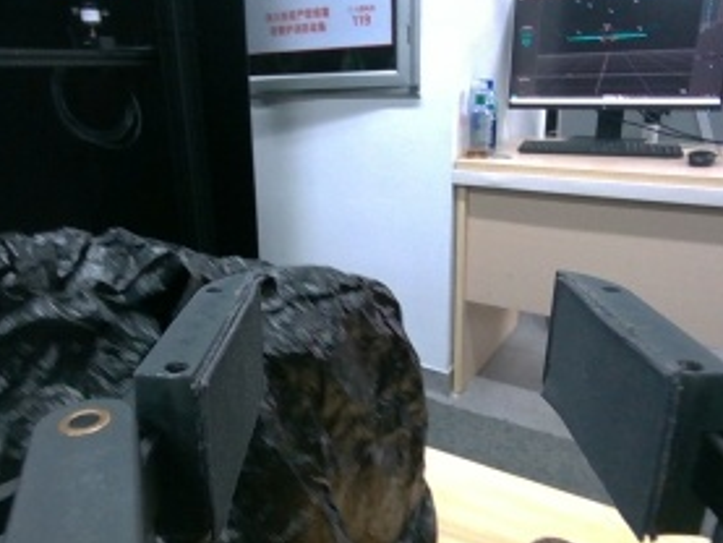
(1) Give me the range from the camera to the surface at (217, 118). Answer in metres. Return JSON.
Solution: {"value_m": 1.59}
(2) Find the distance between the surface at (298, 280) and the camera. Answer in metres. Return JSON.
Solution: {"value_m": 0.19}
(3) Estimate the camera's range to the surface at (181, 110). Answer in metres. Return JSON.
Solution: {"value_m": 1.56}
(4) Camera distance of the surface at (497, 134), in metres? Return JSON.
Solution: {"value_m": 1.67}
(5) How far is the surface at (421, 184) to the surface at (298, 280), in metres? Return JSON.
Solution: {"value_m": 1.47}
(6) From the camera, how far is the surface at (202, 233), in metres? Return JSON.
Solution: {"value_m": 1.69}
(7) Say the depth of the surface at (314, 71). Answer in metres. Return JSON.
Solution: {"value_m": 1.68}
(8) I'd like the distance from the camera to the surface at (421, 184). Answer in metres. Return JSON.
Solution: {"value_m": 1.63}
